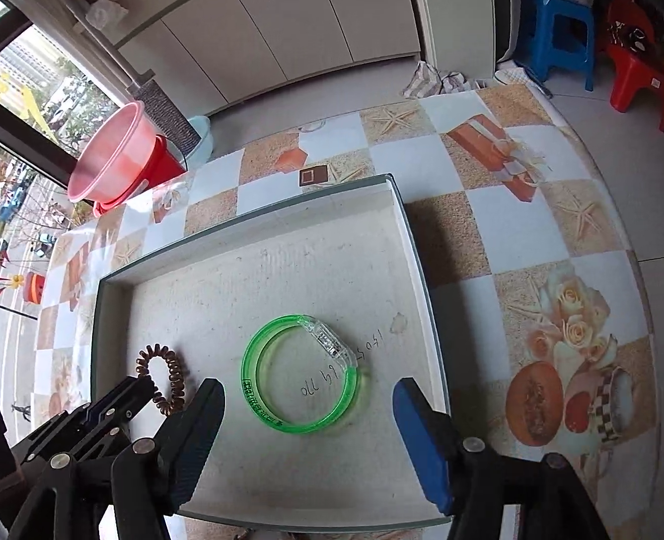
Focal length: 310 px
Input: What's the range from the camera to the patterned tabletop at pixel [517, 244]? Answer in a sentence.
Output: It's roughly 18.7 centimeters from the lens.
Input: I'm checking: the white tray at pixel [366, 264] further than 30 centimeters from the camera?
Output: No.
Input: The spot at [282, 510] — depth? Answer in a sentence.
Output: The spot at [282, 510] sits about 16.2 centimeters away.
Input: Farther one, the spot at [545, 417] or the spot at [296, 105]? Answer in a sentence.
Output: That's the spot at [296, 105].
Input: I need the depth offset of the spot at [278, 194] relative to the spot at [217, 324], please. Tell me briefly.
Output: 3.6 centimeters behind.
